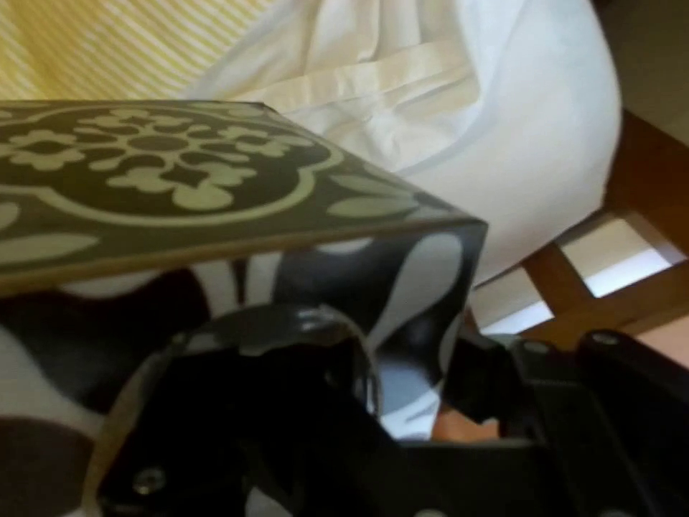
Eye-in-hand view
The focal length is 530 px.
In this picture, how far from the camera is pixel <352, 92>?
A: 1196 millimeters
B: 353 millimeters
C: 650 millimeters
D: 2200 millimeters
B
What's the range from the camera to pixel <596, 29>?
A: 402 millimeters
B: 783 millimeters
A
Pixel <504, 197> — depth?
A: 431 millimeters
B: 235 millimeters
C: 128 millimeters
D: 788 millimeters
A
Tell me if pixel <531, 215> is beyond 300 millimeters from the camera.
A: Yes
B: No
A
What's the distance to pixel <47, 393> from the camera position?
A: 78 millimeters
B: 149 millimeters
A
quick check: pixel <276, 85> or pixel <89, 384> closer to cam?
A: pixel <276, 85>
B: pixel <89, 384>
B
